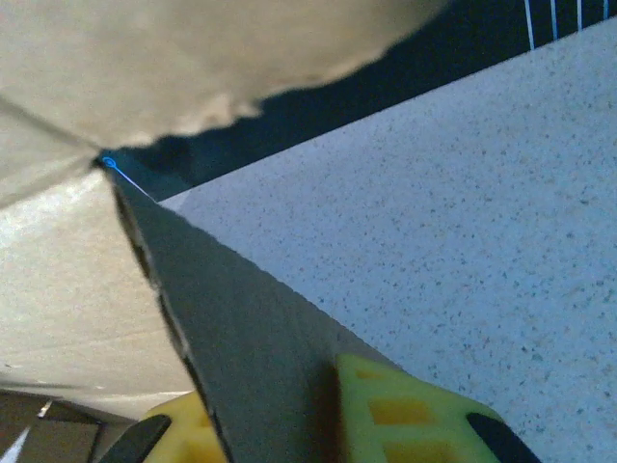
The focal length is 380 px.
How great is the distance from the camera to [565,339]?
200 millimetres

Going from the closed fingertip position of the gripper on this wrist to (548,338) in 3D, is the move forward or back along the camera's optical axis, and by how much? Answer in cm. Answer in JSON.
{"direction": "forward", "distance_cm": 11.2}

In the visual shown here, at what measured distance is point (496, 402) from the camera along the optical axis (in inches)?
7.85

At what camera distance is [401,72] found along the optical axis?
37.2 centimetres

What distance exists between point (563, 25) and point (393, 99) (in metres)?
0.155

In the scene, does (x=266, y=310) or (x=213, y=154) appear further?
(x=213, y=154)

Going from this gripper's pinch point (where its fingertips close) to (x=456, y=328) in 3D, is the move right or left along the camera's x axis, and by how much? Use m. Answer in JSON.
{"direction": "right", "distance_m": 0.089}

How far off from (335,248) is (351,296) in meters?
0.052

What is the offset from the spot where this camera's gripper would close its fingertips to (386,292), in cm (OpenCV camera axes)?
(5.4, 0.7, 18.0)

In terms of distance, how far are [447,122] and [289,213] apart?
172 millimetres

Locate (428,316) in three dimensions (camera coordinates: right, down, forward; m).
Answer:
(0.077, 0.053, 0.246)

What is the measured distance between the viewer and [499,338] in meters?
0.217

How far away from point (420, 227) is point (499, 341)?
0.342 ft

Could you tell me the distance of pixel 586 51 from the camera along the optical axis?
0.310 meters

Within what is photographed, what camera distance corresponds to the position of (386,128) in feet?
1.261

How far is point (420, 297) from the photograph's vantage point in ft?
0.843

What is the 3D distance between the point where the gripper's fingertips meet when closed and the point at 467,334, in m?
0.166

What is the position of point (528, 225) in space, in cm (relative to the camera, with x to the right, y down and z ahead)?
(14.5, -0.7, 24.8)

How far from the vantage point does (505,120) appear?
12.22 inches

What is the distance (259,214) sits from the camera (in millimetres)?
408

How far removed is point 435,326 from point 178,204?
1.304 ft

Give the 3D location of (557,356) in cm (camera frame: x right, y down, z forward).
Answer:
(13.1, 6.4, 19.7)

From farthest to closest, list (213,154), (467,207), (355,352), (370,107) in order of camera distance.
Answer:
(213,154)
(370,107)
(467,207)
(355,352)

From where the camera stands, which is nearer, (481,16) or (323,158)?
(481,16)

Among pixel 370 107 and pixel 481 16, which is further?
pixel 370 107

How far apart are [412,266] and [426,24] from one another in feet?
0.730

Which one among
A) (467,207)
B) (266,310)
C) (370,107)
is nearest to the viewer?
(266,310)
